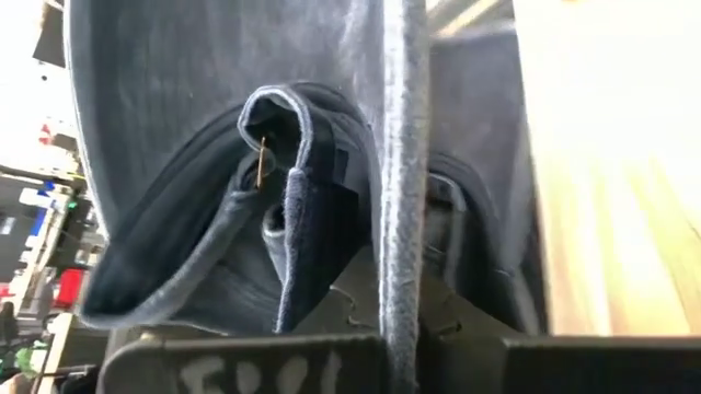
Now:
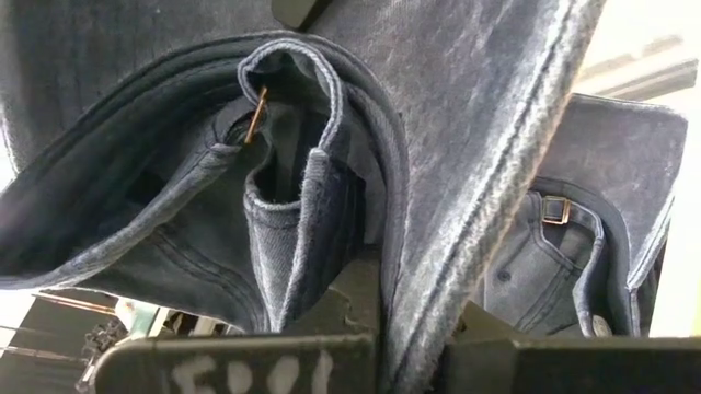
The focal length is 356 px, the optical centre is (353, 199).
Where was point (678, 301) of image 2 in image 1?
[572, 278]
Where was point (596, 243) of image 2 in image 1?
[458, 218]
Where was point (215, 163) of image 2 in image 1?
moved
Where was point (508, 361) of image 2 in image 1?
on the gripper
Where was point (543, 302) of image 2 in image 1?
hidden
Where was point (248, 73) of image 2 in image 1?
moved
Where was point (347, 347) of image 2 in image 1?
on the gripper
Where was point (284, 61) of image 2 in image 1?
moved
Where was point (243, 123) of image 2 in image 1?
moved
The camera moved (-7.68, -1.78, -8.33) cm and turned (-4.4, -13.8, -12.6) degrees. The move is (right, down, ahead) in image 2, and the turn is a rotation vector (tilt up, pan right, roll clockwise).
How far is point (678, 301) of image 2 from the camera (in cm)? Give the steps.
In image 1: (572, 278)
Lens distortion: small
Corrected for the turn = (572, 278) rotated by (4.4, 13.8, 12.6) degrees = (680, 327)
Parallax in y = 327 - 301 = 26 px
Pixels from centre = 327 - 199 = 128 px
Depth = (focal length · move down - pixels from centre · move ahead) / parallax = (356 · (-1.78) - 128 · (-8.33)) / 26 = (-633.68 - (-1066.24)) / 26 = 432.56 / 26 = 16.6 cm
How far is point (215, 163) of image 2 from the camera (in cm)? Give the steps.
In image 1: it moved, so can't triangulate
Estimated depth ≈ 12.0 cm
